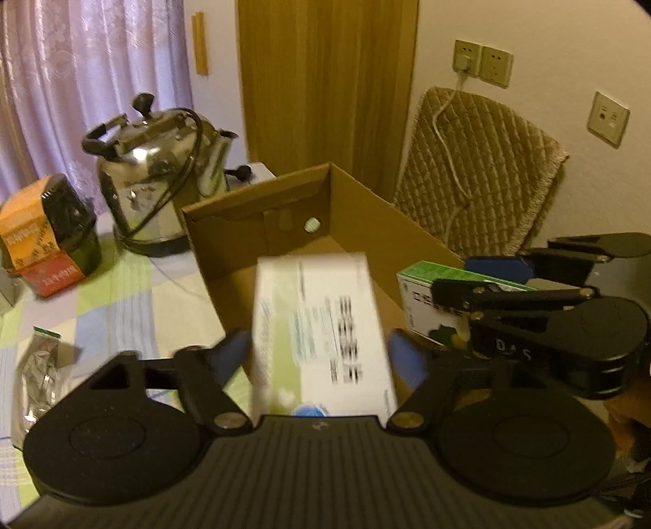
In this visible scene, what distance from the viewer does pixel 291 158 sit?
73.6 centimetres

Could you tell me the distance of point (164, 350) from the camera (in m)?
0.336

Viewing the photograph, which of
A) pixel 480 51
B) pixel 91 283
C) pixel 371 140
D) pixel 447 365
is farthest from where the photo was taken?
pixel 371 140

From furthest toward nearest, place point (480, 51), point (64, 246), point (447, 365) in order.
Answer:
point (480, 51), point (64, 246), point (447, 365)

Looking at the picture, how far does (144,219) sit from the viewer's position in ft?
1.317

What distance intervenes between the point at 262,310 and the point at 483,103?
693 mm

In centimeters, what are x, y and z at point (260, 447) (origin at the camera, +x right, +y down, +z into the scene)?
(-1.2, 3.8, 5.2)

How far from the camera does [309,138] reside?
0.725 m

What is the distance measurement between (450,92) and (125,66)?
1.278 metres

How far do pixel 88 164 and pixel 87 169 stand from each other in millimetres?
26

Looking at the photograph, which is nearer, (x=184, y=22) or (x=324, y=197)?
(x=324, y=197)

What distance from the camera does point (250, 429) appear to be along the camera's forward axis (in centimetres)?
5.9

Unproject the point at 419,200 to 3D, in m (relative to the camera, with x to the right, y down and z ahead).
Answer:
(0.284, -0.172, 0.826)

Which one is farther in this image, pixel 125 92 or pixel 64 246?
pixel 125 92

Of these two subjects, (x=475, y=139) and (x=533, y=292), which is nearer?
(x=533, y=292)

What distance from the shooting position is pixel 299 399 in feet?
0.413

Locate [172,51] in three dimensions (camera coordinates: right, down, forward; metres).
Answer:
(-0.644, -0.916, 0.977)

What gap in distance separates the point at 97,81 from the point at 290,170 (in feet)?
3.482

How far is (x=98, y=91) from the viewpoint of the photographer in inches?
35.93

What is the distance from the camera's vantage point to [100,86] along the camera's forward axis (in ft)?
2.957

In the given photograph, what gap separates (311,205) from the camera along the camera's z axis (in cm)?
43.4

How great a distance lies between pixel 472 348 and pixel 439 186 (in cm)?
70.3

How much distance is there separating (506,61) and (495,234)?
16.52 inches
